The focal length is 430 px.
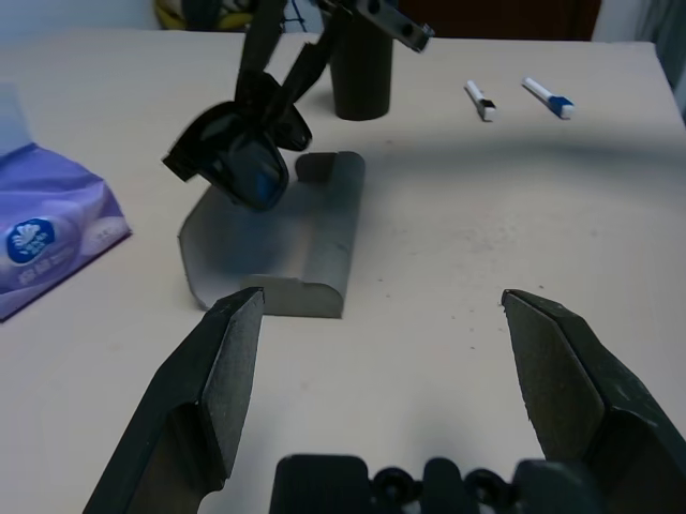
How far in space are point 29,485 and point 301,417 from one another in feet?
0.367

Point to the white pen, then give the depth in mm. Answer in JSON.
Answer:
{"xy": [479, 99], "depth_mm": 441}

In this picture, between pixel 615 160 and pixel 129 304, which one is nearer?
pixel 129 304

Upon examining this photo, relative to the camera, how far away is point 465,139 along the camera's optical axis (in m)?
0.385

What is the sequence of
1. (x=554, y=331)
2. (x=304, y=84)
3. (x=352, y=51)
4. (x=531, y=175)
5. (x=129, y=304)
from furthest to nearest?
(x=352, y=51) → (x=531, y=175) → (x=129, y=304) → (x=304, y=84) → (x=554, y=331)

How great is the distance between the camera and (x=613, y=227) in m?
0.269

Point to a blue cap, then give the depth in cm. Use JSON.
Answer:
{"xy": [562, 107], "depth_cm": 40.4}

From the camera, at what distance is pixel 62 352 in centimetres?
22.0

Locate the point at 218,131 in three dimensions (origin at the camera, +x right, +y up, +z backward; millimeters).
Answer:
(-60, 60, -195)

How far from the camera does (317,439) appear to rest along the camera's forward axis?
0.174 m

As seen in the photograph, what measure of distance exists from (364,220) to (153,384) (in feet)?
0.753

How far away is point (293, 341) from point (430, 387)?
0.237 feet

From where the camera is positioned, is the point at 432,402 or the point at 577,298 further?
the point at 577,298

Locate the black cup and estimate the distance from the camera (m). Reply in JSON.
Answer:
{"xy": [358, 75], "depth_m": 0.406}

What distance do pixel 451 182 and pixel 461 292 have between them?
0.123 m

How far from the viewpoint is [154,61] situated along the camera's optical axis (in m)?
0.704

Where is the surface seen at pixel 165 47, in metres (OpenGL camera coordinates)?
(-0.338, 0.397, -0.780)

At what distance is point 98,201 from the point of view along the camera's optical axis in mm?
269

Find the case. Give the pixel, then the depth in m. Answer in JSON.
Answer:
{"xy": [273, 252], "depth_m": 0.270}

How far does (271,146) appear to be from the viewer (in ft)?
0.706

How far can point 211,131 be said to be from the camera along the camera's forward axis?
0.195m
